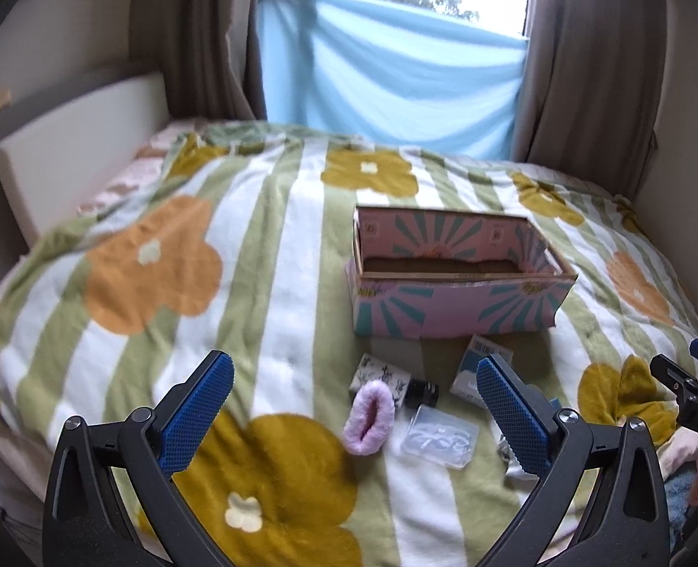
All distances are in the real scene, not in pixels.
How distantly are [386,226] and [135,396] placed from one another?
44.5 cm

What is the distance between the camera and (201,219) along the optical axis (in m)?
0.449

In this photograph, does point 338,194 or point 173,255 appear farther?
point 338,194

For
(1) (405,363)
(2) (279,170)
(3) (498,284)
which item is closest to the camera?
(3) (498,284)

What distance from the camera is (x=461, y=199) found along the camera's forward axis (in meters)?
0.672

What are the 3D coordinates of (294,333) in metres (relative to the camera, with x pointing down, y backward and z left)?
(0.066, -0.373, 0.072)

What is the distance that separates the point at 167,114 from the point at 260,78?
37.7 cm

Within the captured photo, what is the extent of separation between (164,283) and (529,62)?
1305 millimetres

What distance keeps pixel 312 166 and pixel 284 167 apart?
7.9cm

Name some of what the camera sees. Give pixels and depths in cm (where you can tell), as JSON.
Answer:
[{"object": "clear plastic case", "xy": [439, 436]}, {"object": "white headboard", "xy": [74, 140]}, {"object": "fuzzy pink roll", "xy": [370, 424], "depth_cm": 26.0}, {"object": "light blue carton", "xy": [474, 363]}, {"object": "black cap", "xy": [424, 393], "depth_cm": 30.9}]

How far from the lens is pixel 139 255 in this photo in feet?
1.237

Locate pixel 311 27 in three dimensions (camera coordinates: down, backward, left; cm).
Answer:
(-98.2, -78.0, 15.5)

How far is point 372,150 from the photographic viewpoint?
31.17 inches

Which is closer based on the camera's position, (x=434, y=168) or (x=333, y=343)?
(x=333, y=343)

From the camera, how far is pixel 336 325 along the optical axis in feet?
1.274

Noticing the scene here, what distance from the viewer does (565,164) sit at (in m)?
0.912

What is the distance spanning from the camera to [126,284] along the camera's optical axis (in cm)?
34.6

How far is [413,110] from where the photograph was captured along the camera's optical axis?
3.325ft
